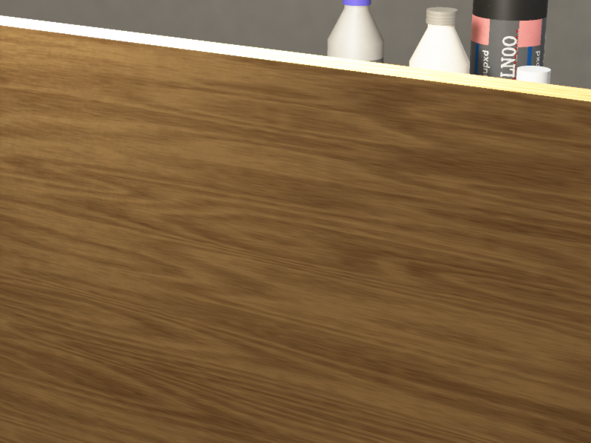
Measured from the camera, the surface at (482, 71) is 4 feet away.
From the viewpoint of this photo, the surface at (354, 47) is 4 feet away.
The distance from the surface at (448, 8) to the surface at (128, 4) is 11 feet.
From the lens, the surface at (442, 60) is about 4 feet away.
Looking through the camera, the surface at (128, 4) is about 15 feet away.
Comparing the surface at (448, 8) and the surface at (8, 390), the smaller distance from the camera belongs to the surface at (8, 390).
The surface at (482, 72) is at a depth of 4 feet.
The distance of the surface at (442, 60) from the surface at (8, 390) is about 2 feet.
